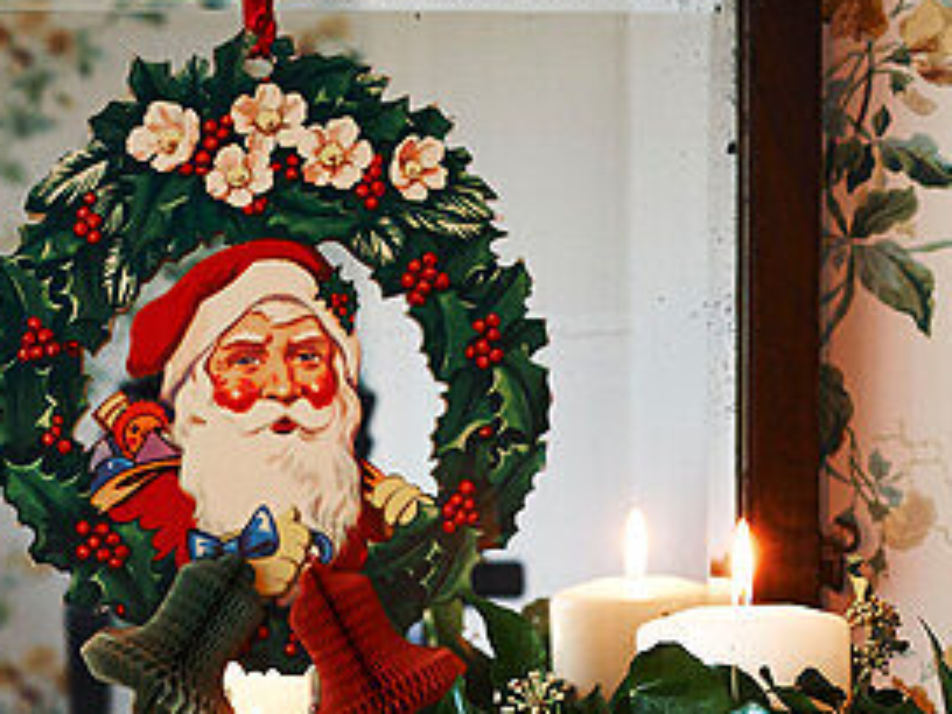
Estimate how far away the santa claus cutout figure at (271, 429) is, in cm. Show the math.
Opposite edges: (164, 292), (287, 601)
Real size ≈ 19.2 cm
Apparent size = √((287 − 164)² + (601 − 292)²) = 333 px
Focal length ≈ 3440 px
Depth = focal length × real size / apparent size = 3440 × 19.2 / 333 = 198.3 cm
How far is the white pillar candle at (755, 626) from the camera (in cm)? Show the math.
Opposite edges: (640, 631), (847, 688)
Real size ≈ 10.4 cm
Apparent size = √((847 − 640)² + (688 − 631)²) = 215 px
Depth = focal length × real size / apparent size = 3440 × 10.4 / 215 = 166.4 cm
